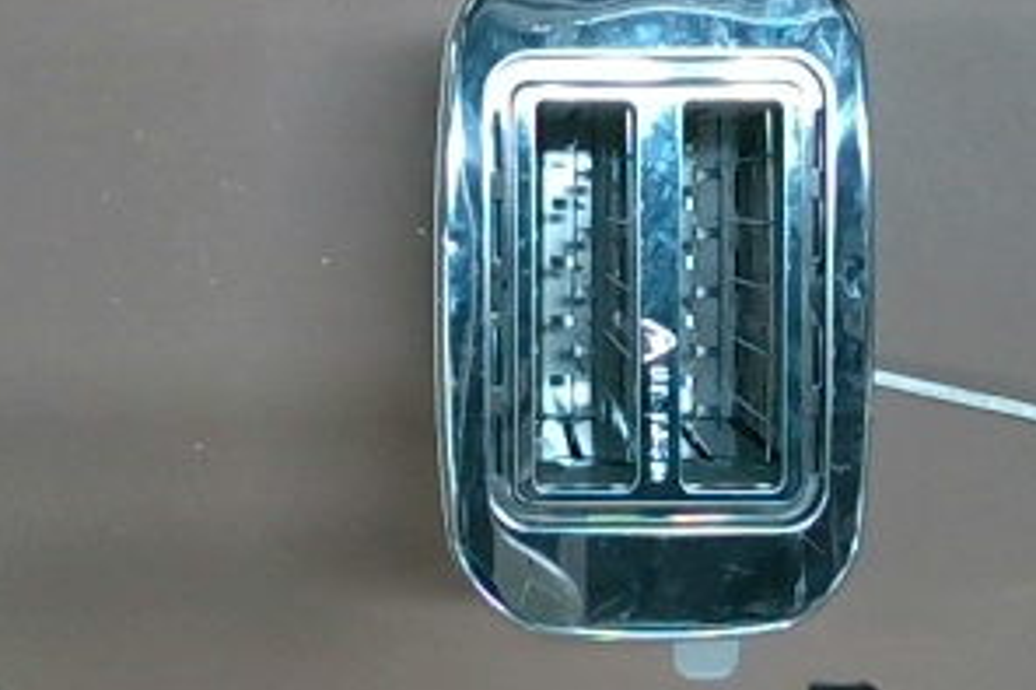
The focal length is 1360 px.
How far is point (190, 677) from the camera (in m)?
0.659
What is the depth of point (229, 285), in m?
0.658
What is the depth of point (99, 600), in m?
0.659
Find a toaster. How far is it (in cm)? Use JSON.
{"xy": [659, 285], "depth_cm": 47.9}
